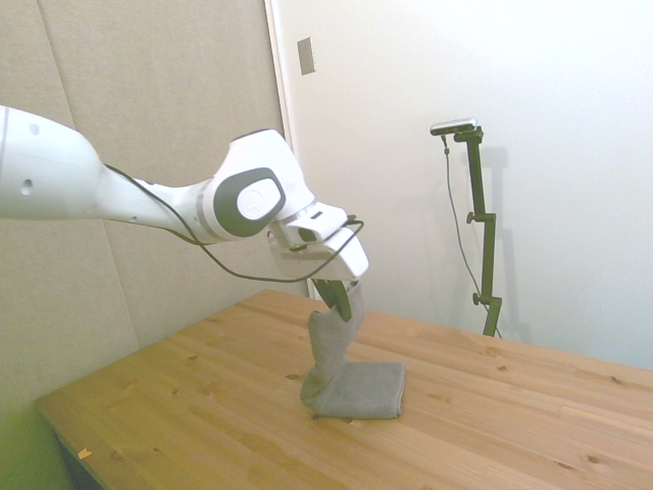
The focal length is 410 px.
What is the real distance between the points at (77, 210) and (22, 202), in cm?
5.1
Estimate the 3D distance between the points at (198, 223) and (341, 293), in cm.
26.4
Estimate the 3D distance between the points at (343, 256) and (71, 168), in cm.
34.5
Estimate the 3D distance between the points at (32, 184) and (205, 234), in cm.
22.7
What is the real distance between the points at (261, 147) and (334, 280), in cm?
24.2
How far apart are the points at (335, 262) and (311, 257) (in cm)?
5.2
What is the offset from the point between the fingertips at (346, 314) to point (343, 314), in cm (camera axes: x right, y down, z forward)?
-0.6, -0.3, -1.6
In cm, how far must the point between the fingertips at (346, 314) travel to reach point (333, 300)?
4.2
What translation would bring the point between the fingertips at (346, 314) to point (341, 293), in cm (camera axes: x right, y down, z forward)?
-1.0, -4.1, -2.9
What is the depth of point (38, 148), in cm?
37.5
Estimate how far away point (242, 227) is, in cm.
53.1
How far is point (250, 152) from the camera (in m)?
0.561
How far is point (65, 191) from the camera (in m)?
0.397
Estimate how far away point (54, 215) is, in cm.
41.4
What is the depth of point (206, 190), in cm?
53.6
